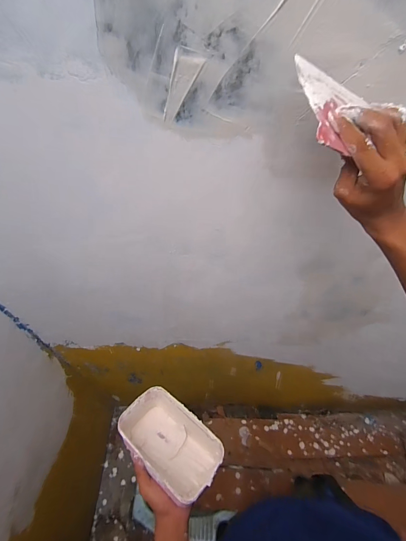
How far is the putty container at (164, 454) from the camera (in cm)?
53.1
